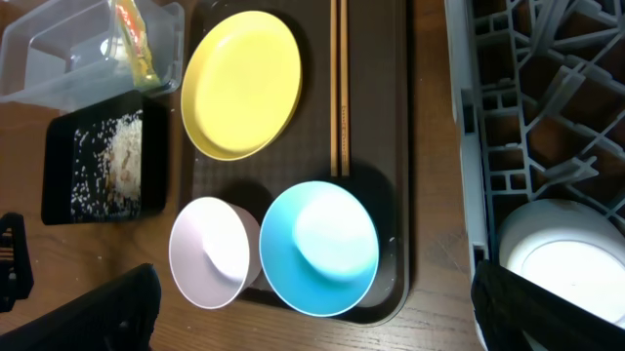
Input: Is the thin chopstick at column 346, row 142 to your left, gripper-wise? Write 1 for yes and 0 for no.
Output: 0
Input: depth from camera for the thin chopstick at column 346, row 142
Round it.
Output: Roughly 33 cm from the viewpoint.
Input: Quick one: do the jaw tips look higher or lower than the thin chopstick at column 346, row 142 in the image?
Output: The jaw tips are lower in the image.
